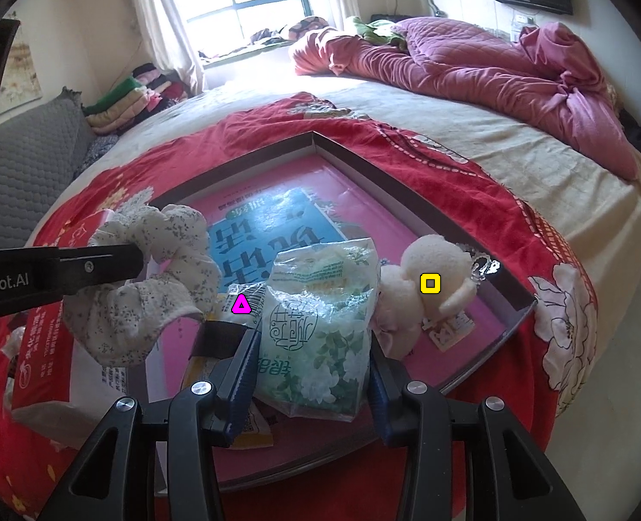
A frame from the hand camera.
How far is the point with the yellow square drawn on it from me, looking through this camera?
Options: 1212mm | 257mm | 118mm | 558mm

118mm

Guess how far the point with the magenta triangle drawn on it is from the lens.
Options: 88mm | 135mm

135mm

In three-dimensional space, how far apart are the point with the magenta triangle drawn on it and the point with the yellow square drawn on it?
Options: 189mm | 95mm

95mm

